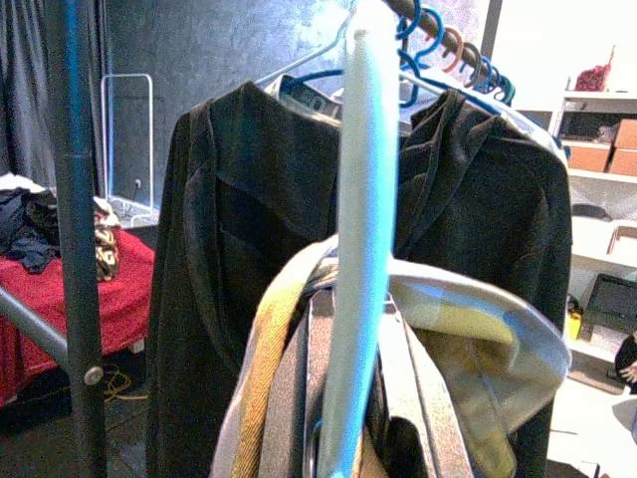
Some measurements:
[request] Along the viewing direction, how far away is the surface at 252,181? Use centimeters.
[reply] 39.1cm
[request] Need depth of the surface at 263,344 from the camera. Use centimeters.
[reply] 8.6cm
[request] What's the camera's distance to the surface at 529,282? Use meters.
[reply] 0.303m
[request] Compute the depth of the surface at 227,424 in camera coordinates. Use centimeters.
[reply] 7.4cm
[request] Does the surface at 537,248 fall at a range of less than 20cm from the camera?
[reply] no
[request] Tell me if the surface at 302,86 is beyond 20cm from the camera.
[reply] yes
